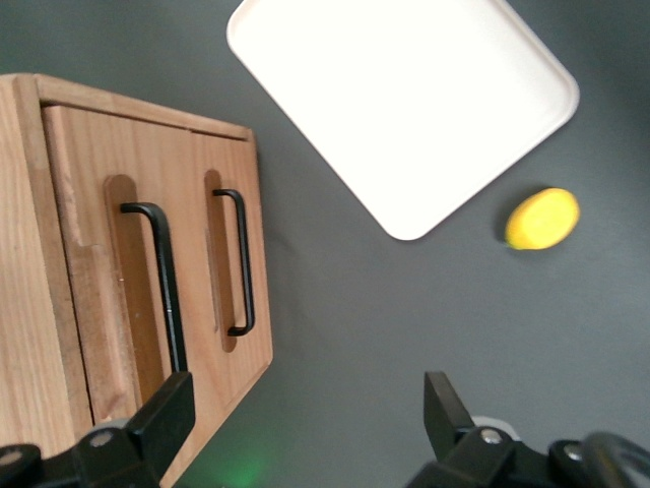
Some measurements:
| the pale rectangular tray at pixel (406, 103) → the yellow lemon at pixel (542, 219) length | 213 mm. |
| distance from camera to pixel (308, 66) | 511 mm. |
| the pale rectangular tray at pixel (406, 103) depth from viewpoint | 488 mm. |
| spatial distance pixel (505, 160) to the handle at pixel (166, 295) | 405 mm. |
